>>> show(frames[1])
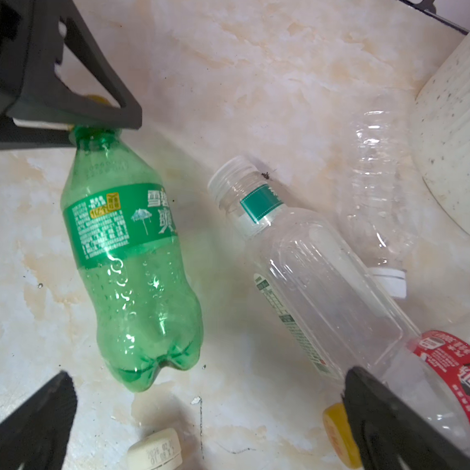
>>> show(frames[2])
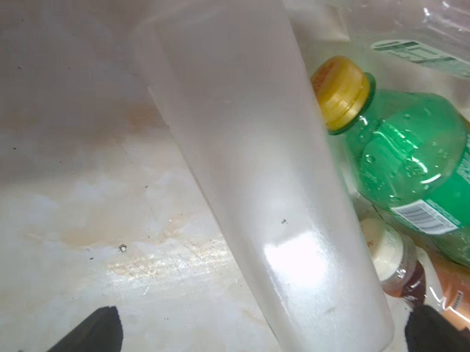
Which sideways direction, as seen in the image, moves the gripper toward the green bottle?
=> Right
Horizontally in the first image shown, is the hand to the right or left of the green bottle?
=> Right
